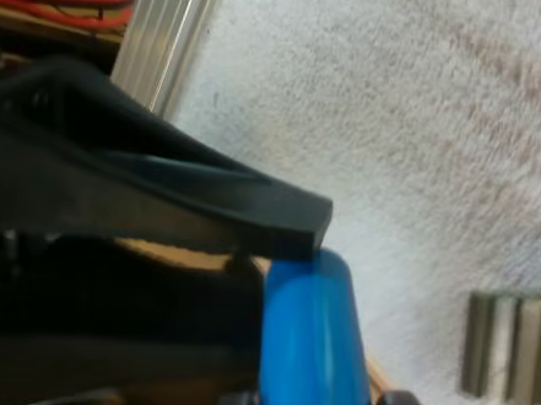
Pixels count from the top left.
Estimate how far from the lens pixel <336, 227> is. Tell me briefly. It's about 0.41 m away.
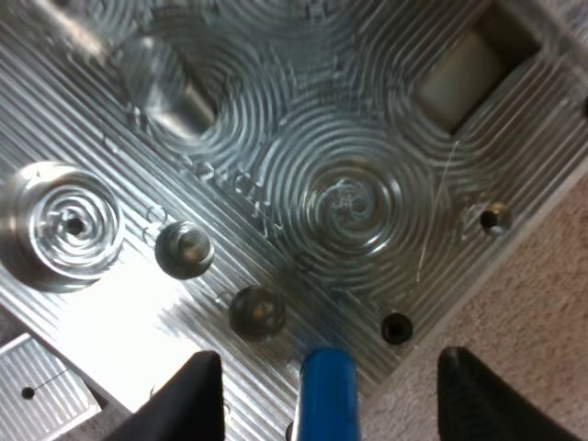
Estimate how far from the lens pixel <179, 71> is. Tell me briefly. It's about 0.13 m away.
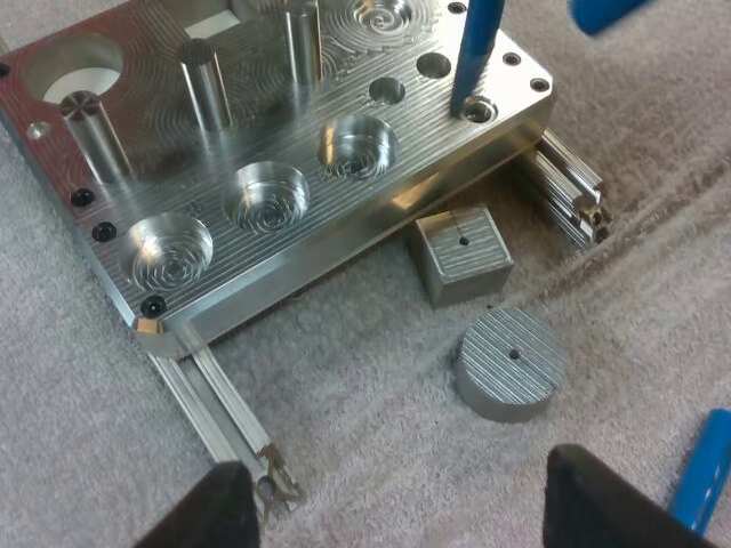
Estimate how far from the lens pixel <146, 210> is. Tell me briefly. It's about 0.32 m away.
